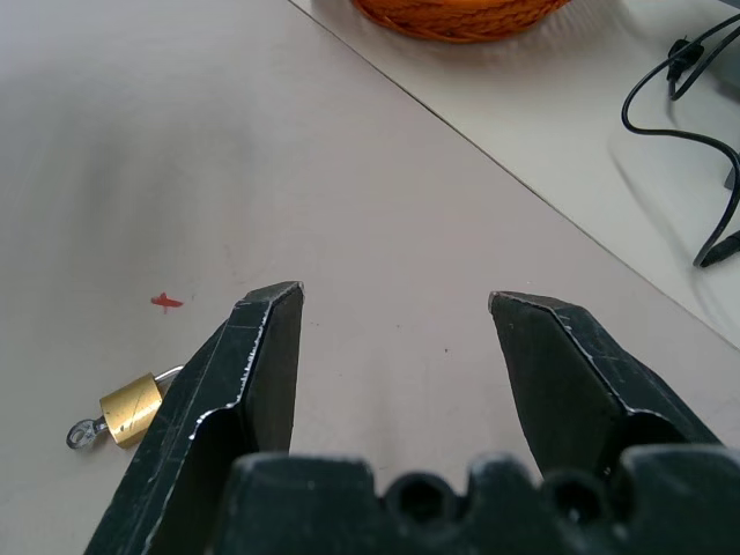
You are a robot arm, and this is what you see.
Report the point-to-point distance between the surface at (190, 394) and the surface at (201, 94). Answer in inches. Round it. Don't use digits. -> Thirteen inches.
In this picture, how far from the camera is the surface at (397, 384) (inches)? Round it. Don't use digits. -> Eight inches.
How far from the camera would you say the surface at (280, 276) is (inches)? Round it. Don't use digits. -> Ten inches.
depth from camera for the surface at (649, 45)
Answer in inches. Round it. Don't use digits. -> Sixteen inches.
